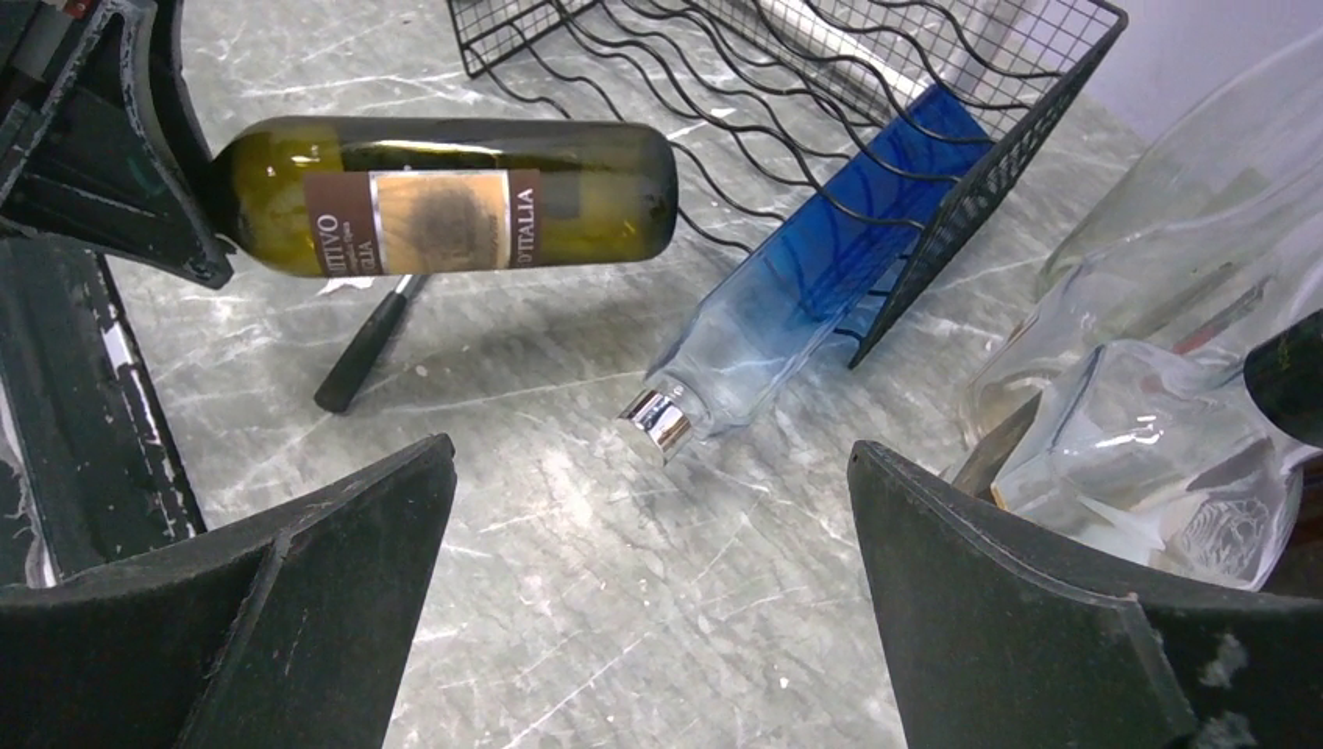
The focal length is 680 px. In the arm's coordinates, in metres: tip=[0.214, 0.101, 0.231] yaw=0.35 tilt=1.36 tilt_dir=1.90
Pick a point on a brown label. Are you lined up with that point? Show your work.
Brown label: at (453, 219)
Spot straight below the gripper: (632, 612)
Error right in the picture ≈ -0.089 m
Error up in the picture ≈ 0.153 m
Picture right, in the arm's axes = (cos(yaw), sin(yaw)) = (cos(0.35), sin(0.35)) = (0.939, 0.343)
Picture up, in the arm's axes = (-sin(yaw), cos(yaw)) = (-0.343, 0.939)
Move = error right · picture right + error up · picture up = -0.089 · (0.939, 0.343) + 0.153 · (-0.343, 0.939) = (-0.136, 0.113) m
Goal = tip + move = (0.214, 0.101) + (-0.136, 0.113) = (0.078, 0.214) m
Distance to move = √((-0.136)² + 0.113²) = 0.177 m
Lined up (within 0.02 m)? 0.177 ≥ 0.02, so no
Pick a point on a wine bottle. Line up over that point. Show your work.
Wine bottle: at (351, 195)
Spot straight below the gripper: (632, 612)
Error right in the picture ≈ -0.129 m
Error up in the picture ≈ 0.151 m
Picture right, in the arm's axes = (cos(yaw), sin(yaw)) = (cos(0.35), sin(0.35)) = (0.939, 0.343)
Picture up, in the arm's axes = (-sin(yaw), cos(yaw)) = (-0.343, 0.939)
Move = error right · picture right + error up · picture up = -0.129 · (0.939, 0.343) + 0.151 · (-0.343, 0.939) = (-0.173, 0.098) m
Goal = tip + move = (0.214, 0.101) + (-0.173, 0.098) = (0.041, 0.199) m
Distance to move = √((-0.173)² + 0.098²) = 0.199 m
Already lined up (within 0.02 m)? 0.199 ≥ 0.02, so no
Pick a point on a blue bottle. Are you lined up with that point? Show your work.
Blue bottle: at (769, 312)
Spot straight below the gripper: (632, 612)
Error right in the picture ≈ 0.067 m
Error up in the picture ≈ 0.142 m
Picture right, in the arm's axes = (cos(yaw), sin(yaw)) = (cos(0.35), sin(0.35)) = (0.939, 0.343)
Picture up, in the arm's axes = (-sin(yaw), cos(yaw)) = (-0.343, 0.939)
Move = error right · picture right + error up · picture up = 0.067 · (0.939, 0.343) + 0.142 · (-0.343, 0.939) = (0.014, 0.156) m
Goal = tip + move = (0.214, 0.101) + (0.014, 0.156) = (0.228, 0.257) m
Distance to move = √(0.014² + 0.156²) = 0.157 m
Lined up (within 0.02 m)? 0.157 ≥ 0.02, so no
